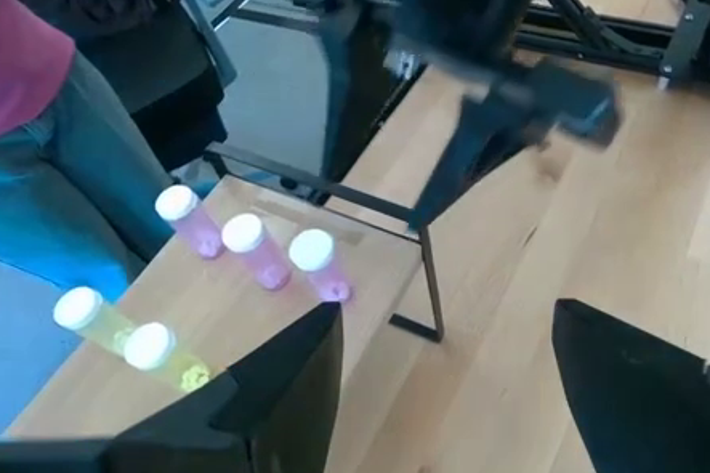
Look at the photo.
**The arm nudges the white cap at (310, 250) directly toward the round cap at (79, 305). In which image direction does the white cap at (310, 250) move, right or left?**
left

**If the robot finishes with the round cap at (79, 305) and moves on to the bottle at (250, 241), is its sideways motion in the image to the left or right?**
right

